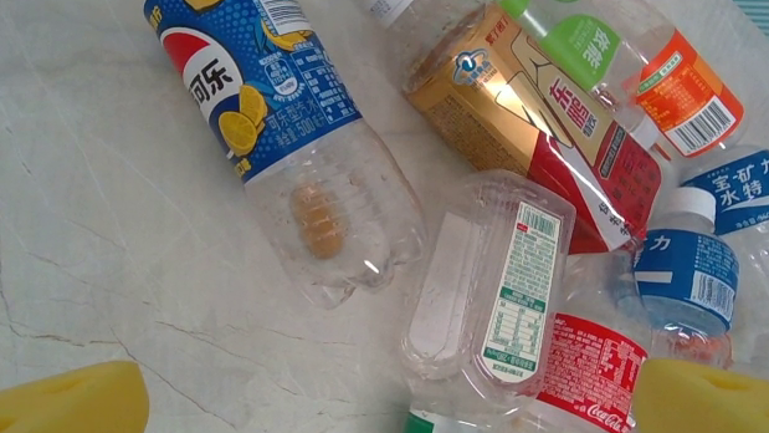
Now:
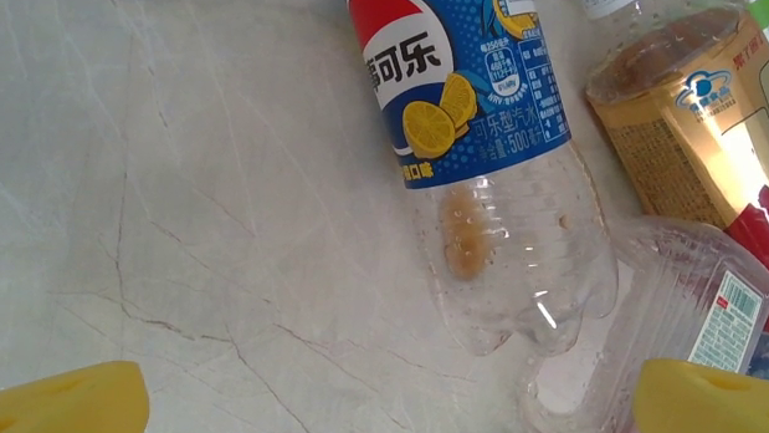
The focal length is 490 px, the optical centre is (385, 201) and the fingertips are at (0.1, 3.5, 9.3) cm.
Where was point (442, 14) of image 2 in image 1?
[224, 42]
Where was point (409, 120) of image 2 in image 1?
[224, 128]
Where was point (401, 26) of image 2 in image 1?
[199, 58]
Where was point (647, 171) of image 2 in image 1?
[460, 140]
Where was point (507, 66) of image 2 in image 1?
[284, 72]
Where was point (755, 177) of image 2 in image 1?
[532, 126]
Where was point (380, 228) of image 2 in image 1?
[240, 226]
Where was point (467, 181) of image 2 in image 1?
[274, 165]
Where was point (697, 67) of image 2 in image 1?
[460, 50]
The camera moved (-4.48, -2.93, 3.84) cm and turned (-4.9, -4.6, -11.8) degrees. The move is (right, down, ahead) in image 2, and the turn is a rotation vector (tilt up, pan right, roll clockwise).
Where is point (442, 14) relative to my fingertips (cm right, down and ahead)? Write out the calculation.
Same point in image 1: (224, 42)
Lens distortion: small
Without the rotation = (224, 42) rotated by (4.9, 4.6, 11.8) degrees = (302, -28)
Shift in x = 302 - 442 = -140 px
Pixels from centre = 302 - 385 = -83 px
Depth = (focal length * move right - pixels from centre * move ahead) / shift = (490 * (-4.48) - (-83) * 3.84) / (-140) = (-2195.2 - (-318.72)) / (-140) = -1876.48 / (-140) = 13.4 cm
Right of the camera = (x - centre x) * depth / focal length = (442 - 385) * 13.4 / 490 = 1.6 cm
Down from the camera = (y - centre y) * depth / focal length = (14 - 201) * 13.4 / 490 = -5.1 cm
Offset = (right, down, depth) - fingertips = (1.6, -5.1, 13.4) - (0.1, 3.5, 9.3) = (1.5, -8.6, 4.1) cm
Between the fingers? no
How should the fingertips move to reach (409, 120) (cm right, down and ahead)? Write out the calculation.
Same point in image 1: (224, 128)
Lens distortion: small
Without the rotation = (224, 128) rotated by (4.9, 4.6, 11.8) degrees = (286, 59)
Shift in x = 286 - 409 = -123 px
Pixels from centre = 286 - 385 = -99 px
Depth = (focal length * move right - pixels from centre * move ahead) / shift = (490 * (-4.48) - (-99) * 3.84) / (-123) = (-2195.2 - (-380.16)) / (-123) = -1815.04 / (-123) = 14.8 cm
Right of the camera = (x - centre x) * depth / focal length = (409 - 385) * 14.8 / 490 = 0.7 cm
Down from the camera = (y - centre y) * depth / focal length = (120 - 201) * 14.8 / 490 = -2.4 cm
Offset = (right, down, depth) - fingertips = (0.7, -2.4, 14.8) - (0.1, 3.5, 9.3) = (0.6, -5.9, 5.5) cm
Between the fingers? no
